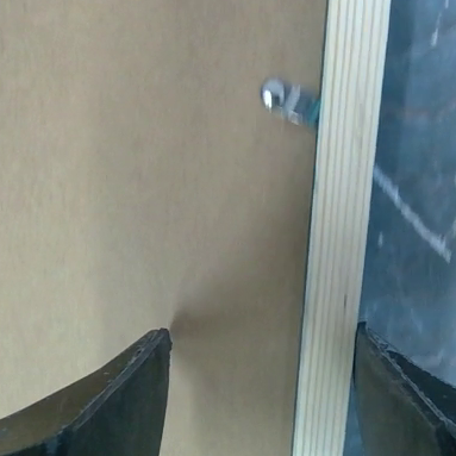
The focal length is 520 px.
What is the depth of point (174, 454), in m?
0.170
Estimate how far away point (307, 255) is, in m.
0.149
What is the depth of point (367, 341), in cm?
13.0
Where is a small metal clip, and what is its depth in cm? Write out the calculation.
Position in the image: (291, 101)
Opposite edges: (261, 92), (318, 112)
Span in the image = sqrt((318 - 261)^2 + (112 - 92)^2) = 60 px
Real span ≈ 1.7 cm
Depth = focal length * real span / span in the image = 520 * 1.7 / 60 = 14.7 cm
